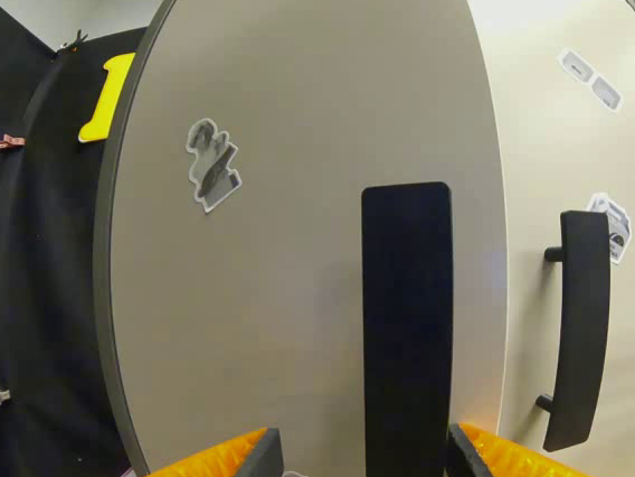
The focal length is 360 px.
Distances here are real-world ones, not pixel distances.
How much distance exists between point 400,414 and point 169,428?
0.164 meters

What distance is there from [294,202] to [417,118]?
0.073 meters

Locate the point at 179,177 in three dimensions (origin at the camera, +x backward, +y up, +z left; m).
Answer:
(-0.201, 0.042, 0.083)

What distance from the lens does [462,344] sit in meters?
0.133

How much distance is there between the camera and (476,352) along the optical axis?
0.130 meters

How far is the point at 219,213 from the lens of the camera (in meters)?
0.187

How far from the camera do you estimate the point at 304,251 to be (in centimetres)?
16.6

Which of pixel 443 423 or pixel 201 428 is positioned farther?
pixel 201 428

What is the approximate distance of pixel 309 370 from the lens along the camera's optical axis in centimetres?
16.1

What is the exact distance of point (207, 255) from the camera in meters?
0.188

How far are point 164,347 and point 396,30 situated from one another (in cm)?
24.4

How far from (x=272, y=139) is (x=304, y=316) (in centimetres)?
10.2

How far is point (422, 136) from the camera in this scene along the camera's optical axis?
150 millimetres

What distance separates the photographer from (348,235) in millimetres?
158

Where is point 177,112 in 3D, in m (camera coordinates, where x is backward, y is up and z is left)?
(-0.210, 0.094, 0.094)

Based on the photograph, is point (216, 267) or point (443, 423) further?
point (216, 267)

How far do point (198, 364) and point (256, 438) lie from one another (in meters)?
0.071

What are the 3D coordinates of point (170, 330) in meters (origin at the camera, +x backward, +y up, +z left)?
(-0.194, -0.060, 0.089)

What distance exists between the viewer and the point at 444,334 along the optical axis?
11.4 centimetres

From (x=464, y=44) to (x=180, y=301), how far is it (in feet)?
0.724

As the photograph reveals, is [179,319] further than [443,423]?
Yes
